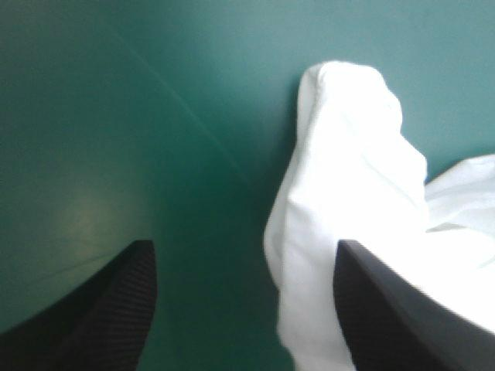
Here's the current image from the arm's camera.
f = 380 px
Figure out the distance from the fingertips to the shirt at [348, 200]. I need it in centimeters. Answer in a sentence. The distance from the fingertips to the shirt at [348, 200] is 4.5 centimeters.
